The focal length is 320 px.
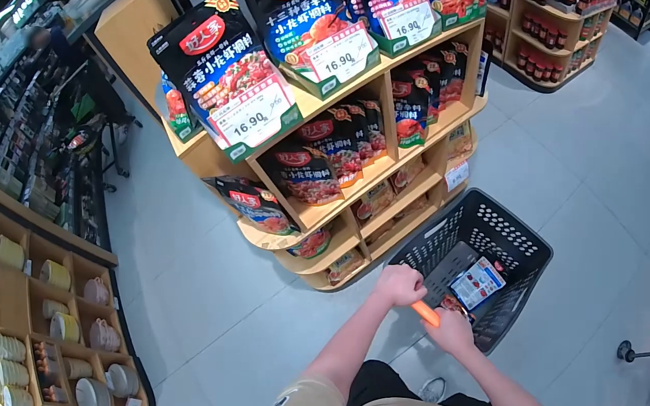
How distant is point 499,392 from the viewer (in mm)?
349

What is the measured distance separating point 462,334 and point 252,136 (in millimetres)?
536

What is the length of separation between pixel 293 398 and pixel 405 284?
331mm

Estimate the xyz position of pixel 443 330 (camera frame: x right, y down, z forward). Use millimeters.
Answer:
(211, 231, 509)

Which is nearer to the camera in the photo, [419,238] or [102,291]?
[419,238]

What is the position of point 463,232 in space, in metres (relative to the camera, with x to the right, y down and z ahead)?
(0.620, 0.125, 1.317)

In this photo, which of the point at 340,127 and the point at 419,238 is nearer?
the point at 340,127

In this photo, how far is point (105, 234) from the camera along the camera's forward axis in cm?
243.2

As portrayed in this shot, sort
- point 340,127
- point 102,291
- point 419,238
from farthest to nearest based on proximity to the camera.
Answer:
point 102,291 > point 419,238 > point 340,127

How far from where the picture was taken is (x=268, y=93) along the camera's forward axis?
557 millimetres

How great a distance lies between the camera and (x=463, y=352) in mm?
452

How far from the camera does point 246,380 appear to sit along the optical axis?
1374 mm

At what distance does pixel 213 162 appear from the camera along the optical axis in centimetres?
75.9

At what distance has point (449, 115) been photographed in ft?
3.269

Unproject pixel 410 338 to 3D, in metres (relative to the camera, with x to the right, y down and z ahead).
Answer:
(0.392, 0.639, 1.345)

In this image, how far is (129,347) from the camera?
169.7cm

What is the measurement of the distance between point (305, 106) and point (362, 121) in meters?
0.222

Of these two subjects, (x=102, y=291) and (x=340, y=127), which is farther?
(x=102, y=291)

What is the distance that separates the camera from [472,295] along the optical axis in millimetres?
1213

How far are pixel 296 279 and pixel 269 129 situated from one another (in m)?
1.095

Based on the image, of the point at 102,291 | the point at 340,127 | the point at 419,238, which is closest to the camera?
the point at 340,127

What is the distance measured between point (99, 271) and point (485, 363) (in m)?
2.502

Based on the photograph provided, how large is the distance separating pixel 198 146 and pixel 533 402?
0.842 m
